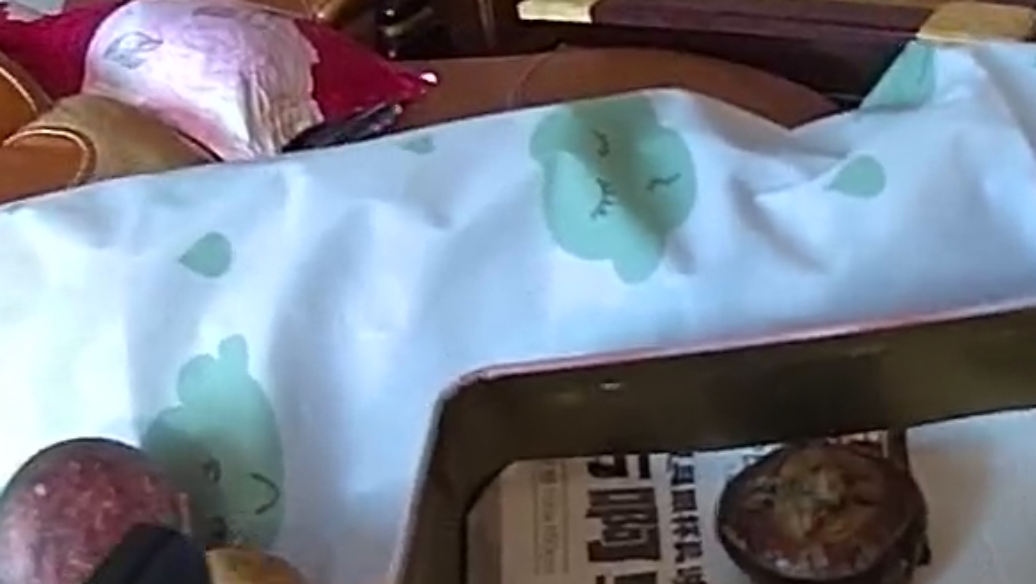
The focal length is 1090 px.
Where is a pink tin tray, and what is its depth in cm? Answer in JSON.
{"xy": [510, 410], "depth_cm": 23.2}
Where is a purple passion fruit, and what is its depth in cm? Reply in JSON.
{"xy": [78, 526], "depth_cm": 20.5}
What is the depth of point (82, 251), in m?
0.272
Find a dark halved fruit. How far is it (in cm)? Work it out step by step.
Pixel: (822, 520)
Opposite edges: (715, 522), (926, 522)
Apparent size = 926 − 715 = 211 px
Real size ≈ 4.3 cm
Distance from the camera = focal length × real size ÷ apparent size = 1090 × 4.3 ÷ 211 = 22.2 cm
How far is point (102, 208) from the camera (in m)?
0.282
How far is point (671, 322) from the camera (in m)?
0.247
